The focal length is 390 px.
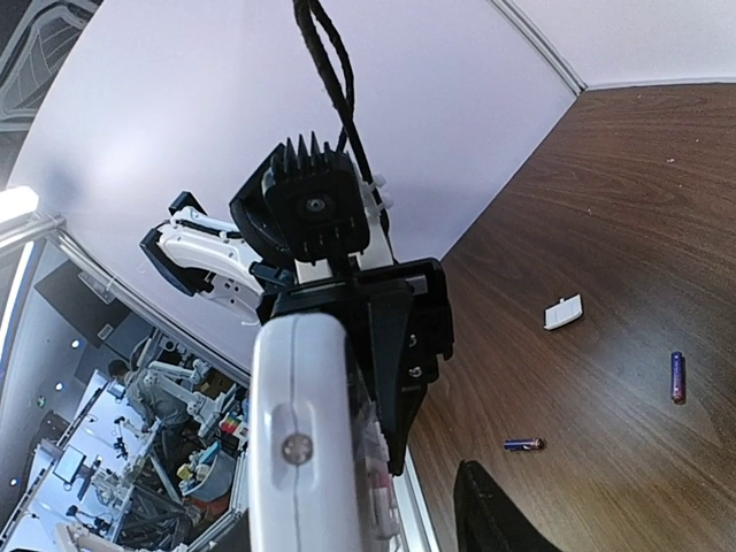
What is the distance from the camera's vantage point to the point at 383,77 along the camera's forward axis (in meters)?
0.71

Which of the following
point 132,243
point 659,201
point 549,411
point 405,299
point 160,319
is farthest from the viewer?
point 160,319

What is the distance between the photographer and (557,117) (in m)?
0.78

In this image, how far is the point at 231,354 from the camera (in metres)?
0.85

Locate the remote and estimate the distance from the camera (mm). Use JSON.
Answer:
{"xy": [305, 436], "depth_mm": 68}

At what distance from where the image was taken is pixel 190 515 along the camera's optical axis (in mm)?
2771

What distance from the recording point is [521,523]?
0.200 feet

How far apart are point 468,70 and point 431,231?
1.171 ft

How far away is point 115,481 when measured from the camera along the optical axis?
2.37m

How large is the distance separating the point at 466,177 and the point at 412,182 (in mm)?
119

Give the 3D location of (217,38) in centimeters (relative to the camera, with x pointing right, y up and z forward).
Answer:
(-31.1, 47.0, 64.1)

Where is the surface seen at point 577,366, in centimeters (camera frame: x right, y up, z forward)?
(21.4, -9.7, 36.3)

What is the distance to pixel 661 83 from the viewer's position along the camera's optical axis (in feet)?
1.62

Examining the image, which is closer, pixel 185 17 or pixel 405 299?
pixel 405 299

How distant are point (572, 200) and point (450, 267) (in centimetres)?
26.9

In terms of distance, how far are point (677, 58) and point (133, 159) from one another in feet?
3.39

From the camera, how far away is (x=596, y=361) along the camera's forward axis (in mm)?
346
